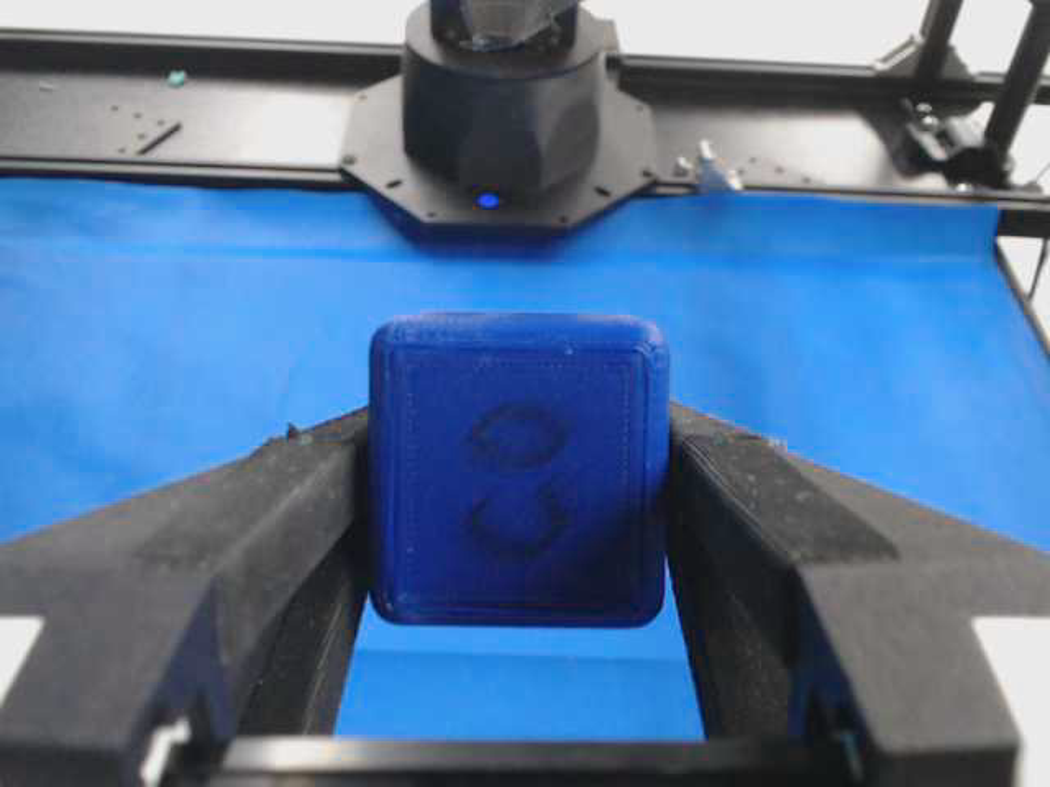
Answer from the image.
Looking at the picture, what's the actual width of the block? It's about 39 mm across.
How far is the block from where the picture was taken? The block sits about 136 mm away.
